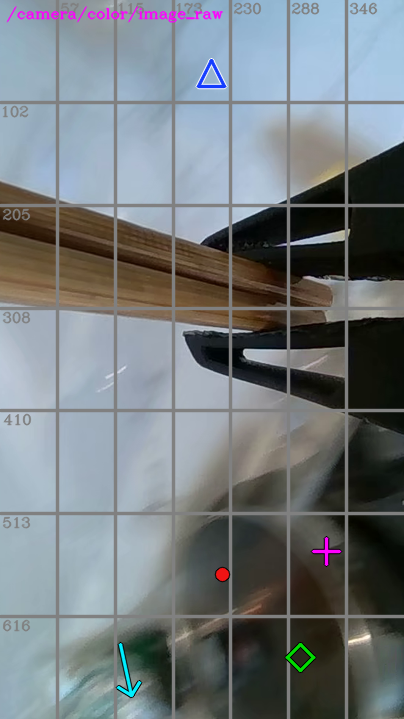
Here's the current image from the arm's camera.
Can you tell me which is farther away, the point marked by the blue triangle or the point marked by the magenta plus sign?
the point marked by the magenta plus sign
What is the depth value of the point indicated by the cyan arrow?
~593 millimetres
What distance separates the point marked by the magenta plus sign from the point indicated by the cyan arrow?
~338 millimetres
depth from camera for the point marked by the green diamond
~468 millimetres
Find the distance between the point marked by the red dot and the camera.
~547 millimetres
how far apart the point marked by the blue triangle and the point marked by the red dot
~497 millimetres
